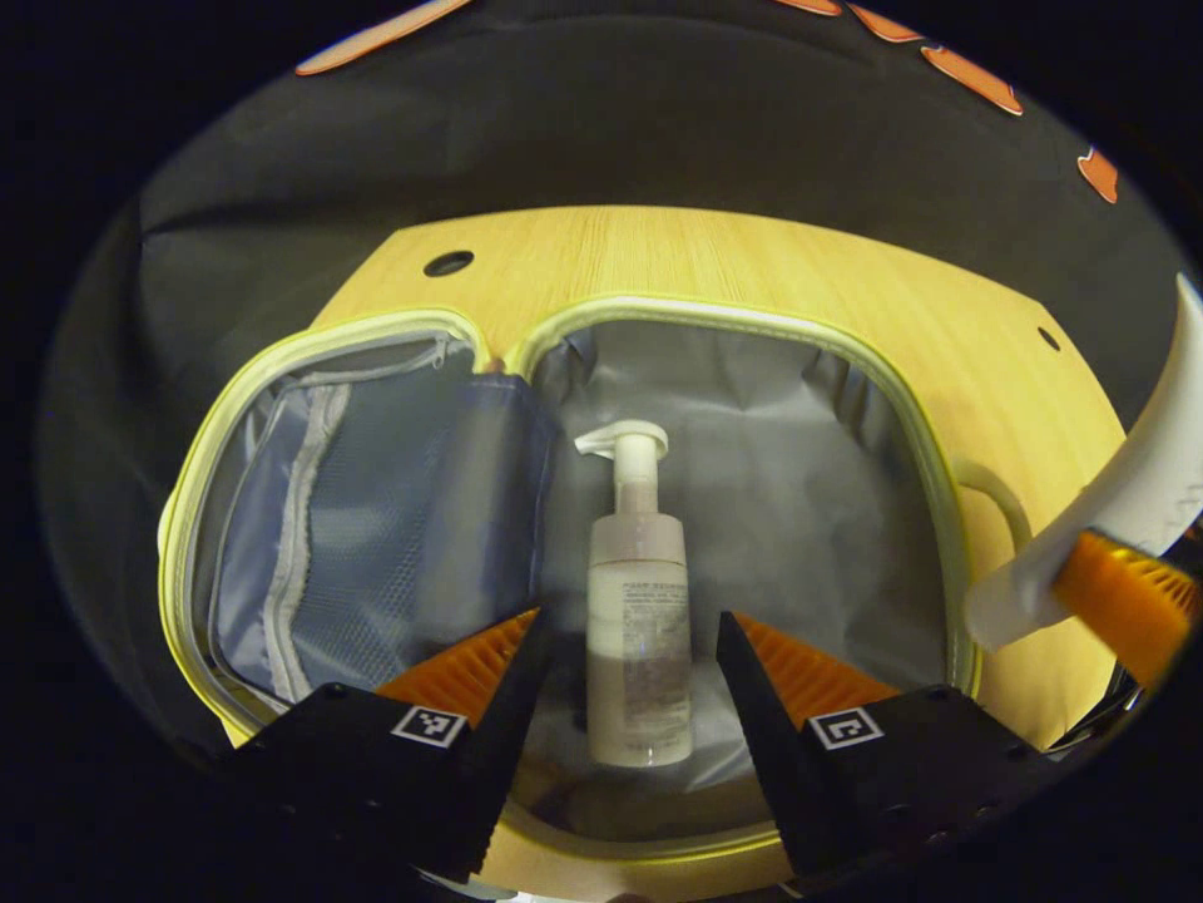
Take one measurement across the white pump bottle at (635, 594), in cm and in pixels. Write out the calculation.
True size ≈ 3.9 cm
Edges: (587, 596), (689, 593)
Size in the image = sqrt((689 - 587)^2 + (596 - 593)^2) = 102 px
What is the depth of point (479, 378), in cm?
18.2
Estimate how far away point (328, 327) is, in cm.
20.4
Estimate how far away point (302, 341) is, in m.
0.198
